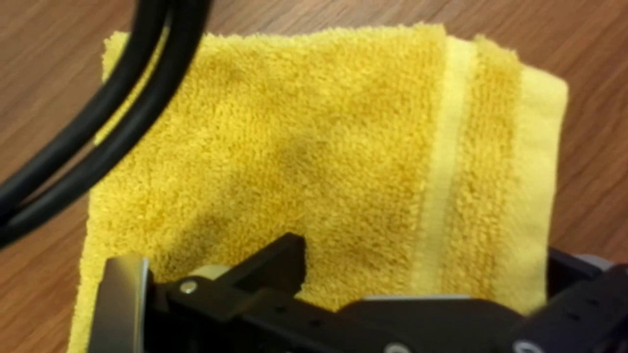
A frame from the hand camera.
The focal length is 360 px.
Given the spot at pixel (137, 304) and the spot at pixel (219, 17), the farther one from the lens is the spot at pixel (219, 17).
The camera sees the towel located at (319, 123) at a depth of 5.5 inches.
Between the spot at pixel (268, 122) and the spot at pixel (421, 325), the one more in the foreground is the spot at pixel (421, 325).
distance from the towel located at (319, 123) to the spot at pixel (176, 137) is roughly 2.3 inches
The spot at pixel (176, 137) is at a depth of 5.8 inches.
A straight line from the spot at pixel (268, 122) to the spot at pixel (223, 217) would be 1.7 inches long.
